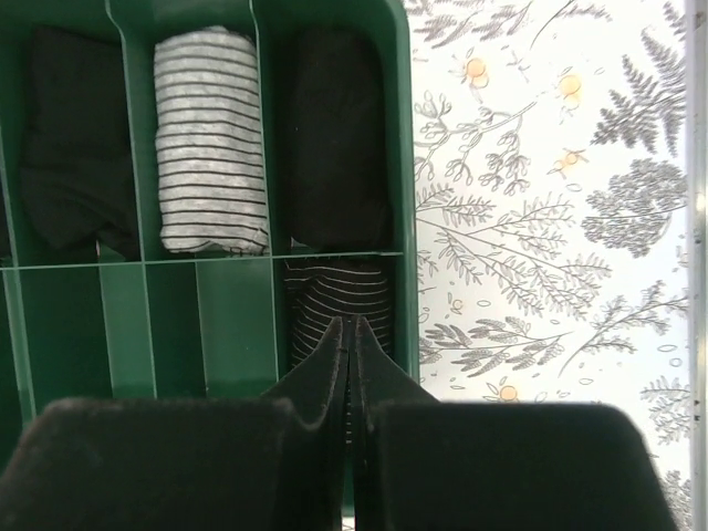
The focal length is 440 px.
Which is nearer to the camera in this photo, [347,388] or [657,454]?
[347,388]

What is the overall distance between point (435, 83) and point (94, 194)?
0.20 meters

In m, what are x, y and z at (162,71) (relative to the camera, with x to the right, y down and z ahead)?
(-0.091, -0.094, 0.204)

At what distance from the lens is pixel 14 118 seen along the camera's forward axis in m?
0.20

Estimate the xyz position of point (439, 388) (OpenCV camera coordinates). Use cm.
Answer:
(5.5, 7.6, 27.9)

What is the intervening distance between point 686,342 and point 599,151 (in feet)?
0.45

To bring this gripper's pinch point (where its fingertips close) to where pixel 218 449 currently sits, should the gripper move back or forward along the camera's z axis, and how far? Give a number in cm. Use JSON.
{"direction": "back", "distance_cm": 11.7}

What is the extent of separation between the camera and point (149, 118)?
206 mm

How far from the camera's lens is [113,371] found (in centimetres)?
27.2

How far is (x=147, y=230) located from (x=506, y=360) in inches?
8.70

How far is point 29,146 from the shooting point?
0.20 m

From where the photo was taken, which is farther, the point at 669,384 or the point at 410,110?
the point at 669,384

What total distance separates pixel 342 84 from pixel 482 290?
148 mm

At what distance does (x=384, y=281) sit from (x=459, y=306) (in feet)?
0.28

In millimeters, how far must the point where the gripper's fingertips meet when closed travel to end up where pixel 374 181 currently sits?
92

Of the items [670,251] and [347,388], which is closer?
[347,388]

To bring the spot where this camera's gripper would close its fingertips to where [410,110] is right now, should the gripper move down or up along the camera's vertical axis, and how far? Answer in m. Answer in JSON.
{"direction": "up", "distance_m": 0.085}

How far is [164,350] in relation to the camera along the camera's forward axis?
0.708 feet

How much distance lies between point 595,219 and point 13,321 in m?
0.36

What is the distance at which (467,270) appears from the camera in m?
0.27

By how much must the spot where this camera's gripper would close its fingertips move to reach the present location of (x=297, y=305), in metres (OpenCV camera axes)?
(-0.028, -0.001, 0.071)

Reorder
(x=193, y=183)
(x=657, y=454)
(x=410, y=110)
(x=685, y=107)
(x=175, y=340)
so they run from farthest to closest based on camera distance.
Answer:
(x=657, y=454), (x=685, y=107), (x=175, y=340), (x=193, y=183), (x=410, y=110)

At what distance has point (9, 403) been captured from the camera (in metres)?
0.26

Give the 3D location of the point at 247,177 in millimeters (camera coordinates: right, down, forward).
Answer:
(-51, -44, 205)

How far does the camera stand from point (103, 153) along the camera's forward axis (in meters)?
0.21

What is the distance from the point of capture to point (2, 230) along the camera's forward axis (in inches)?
7.99

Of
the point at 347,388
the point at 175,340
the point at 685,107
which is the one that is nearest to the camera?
the point at 347,388
